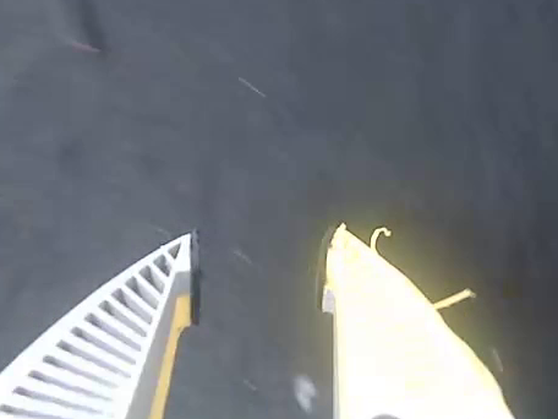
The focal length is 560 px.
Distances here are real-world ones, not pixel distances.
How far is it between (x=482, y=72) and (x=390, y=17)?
0.03 metres

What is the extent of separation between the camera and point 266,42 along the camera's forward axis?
178 millimetres

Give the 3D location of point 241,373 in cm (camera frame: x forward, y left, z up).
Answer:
(16.0, 1.1, -4.6)

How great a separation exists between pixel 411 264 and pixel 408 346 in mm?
63

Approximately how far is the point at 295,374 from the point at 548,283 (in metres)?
0.07

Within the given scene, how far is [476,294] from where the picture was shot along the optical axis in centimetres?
15.0

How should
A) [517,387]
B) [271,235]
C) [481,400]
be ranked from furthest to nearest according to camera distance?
[271,235] → [517,387] → [481,400]

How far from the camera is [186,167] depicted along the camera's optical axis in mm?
176

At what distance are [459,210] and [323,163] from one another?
0.131 feet

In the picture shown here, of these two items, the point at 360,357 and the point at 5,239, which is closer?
the point at 360,357

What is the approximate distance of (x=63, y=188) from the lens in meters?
0.18

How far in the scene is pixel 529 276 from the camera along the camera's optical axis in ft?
0.49

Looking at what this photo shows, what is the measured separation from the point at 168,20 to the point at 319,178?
7.9 centimetres

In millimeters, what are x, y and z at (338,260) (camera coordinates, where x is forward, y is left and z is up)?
(121, -13, -11)

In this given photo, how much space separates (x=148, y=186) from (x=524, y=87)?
0.12 m

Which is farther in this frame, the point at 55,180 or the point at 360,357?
the point at 55,180

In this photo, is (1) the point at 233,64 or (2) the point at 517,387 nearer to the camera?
(2) the point at 517,387

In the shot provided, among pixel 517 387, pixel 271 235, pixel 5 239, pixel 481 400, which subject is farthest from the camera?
pixel 5 239

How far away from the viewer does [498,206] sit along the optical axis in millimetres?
153

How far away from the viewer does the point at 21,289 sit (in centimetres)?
18.1

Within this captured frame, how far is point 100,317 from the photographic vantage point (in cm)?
9.9

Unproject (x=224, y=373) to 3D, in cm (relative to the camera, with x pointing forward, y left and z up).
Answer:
(16.1, 1.6, -4.6)

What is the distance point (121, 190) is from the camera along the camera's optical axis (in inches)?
7.07
